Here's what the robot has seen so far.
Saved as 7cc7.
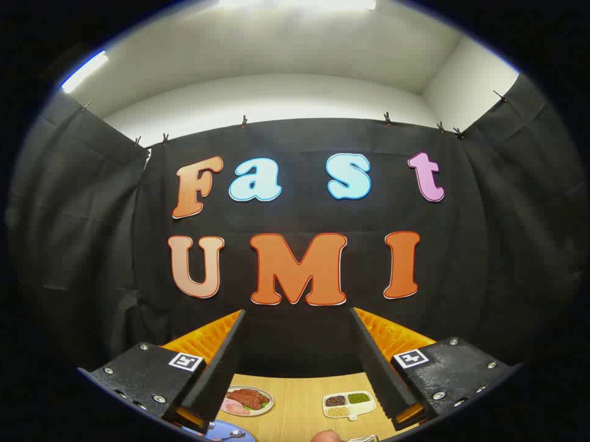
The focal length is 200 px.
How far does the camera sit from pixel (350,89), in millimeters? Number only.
1213
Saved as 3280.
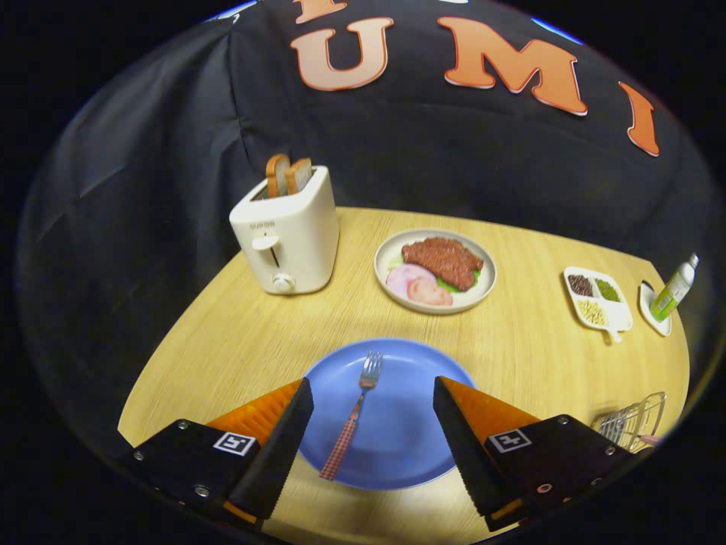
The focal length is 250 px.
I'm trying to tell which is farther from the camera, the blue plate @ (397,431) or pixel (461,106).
pixel (461,106)
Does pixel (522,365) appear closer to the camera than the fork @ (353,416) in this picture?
no
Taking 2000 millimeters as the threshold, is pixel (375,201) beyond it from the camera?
no
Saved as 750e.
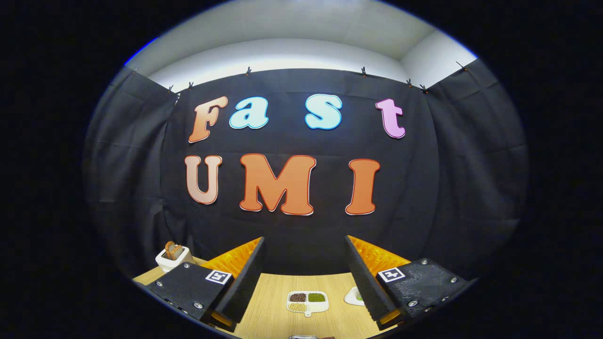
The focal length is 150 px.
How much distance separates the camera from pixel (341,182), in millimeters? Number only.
685
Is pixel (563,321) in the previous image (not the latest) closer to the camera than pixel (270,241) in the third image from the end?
yes
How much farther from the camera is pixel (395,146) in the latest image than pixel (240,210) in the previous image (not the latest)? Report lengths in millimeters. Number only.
381
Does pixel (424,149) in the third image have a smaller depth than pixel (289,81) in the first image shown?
yes
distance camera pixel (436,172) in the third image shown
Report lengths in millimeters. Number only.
670
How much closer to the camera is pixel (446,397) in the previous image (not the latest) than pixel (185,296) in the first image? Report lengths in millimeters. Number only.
635
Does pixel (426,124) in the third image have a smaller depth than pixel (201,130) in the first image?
yes
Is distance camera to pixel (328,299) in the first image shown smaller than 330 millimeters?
no
